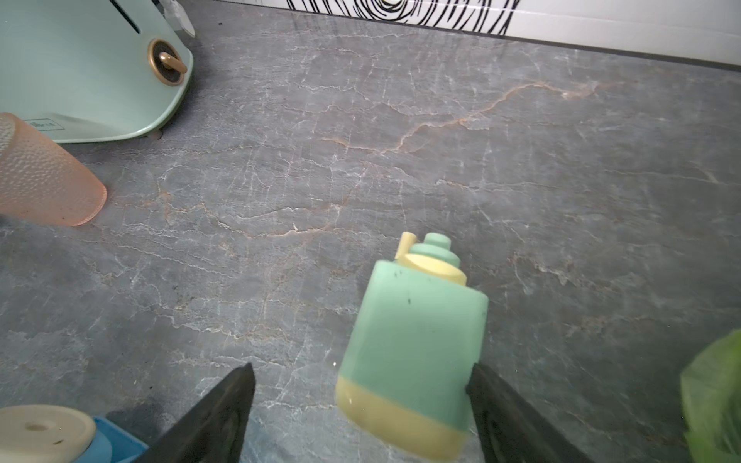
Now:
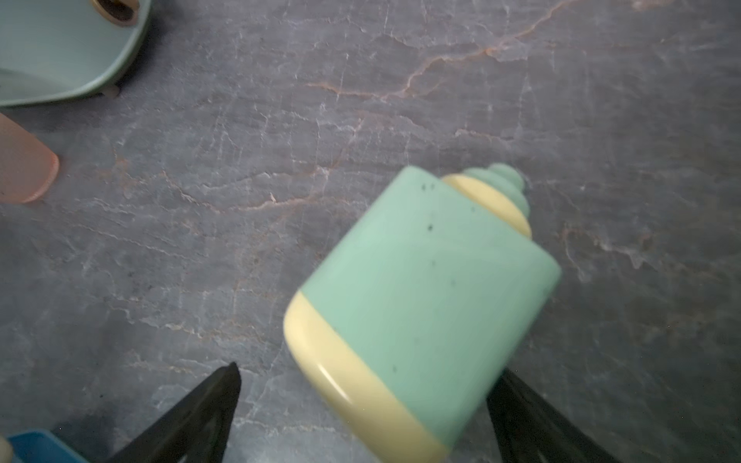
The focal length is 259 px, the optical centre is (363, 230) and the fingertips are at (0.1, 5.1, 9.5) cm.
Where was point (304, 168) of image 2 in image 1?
[320, 204]
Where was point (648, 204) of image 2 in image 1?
[571, 239]
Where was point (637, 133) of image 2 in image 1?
[564, 187]
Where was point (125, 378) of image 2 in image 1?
[172, 372]
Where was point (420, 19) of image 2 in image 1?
[410, 93]
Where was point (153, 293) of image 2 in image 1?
[194, 303]
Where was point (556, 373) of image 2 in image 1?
[508, 360]
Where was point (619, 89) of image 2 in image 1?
[552, 155]
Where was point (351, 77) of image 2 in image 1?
[357, 135]
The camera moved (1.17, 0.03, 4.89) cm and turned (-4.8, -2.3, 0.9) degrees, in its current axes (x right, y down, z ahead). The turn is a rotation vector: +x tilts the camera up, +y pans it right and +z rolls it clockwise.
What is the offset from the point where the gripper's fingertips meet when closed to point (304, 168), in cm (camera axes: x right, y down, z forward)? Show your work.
Match in image 1: (320, 204)
Lens distortion: small
With the camera's turn undone = (320, 204) rotated by (4.8, 2.3, -0.9) degrees = (330, 183)
Disparity in x = 330 − 304 = 26 px
Pixels from centre = 330 − 363 = -33 px
Depth = (focal length × move right − pixels from centre × move ahead) ÷ disparity = (259 × 1.17 − (-33) × 4.89) ÷ 26 = (303.03 − (-161.37)) ÷ 26 = 464.4 ÷ 26 = 17.9 cm
Right of the camera ≈ -4.0 cm
Down from the camera ≈ -4.0 cm
Offset = (right, down, depth) − fingertips = (-4.0, -4.0, 17.9) − (0.1, 5.1, 9.5) = (-4.1, -9.1, 8.4) cm
Between the fingers? no
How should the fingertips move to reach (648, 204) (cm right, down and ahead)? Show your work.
Match in image 1: (571, 239)
Lens distortion: small
With the camera's turn undone = (571, 239) rotated by (4.8, 2.3, -0.9) degrees = (589, 214)
Disparity in x = 589 − 648 = -59 px
Pixels from centre = 589 − 363 = 226 px
Depth = (focal length × move right − pixels from centre × move ahead) ÷ disparity = (259 × 1.17 − 226 × 4.89) ÷ (-59) = (303.03 − 1105.14) ÷ (-59) = -802.11 ÷ (-59) = 13.6 cm
Right of the camera = (x − centre x) × depth ÷ focal length = (648 − 363) × 13.6 ÷ 259 = 15.0 cm
Down from the camera = (y − centre y) × depth ÷ focal length = (204 − 230) × 13.6 ÷ 259 = -1.4 cm
Offset = (right, down, depth) − fingertips = (15.0, -1.4, 13.6) − (0.1, 5.1, 9.5) = (14.9, -6.5, 4.1) cm
Between the fingers? no
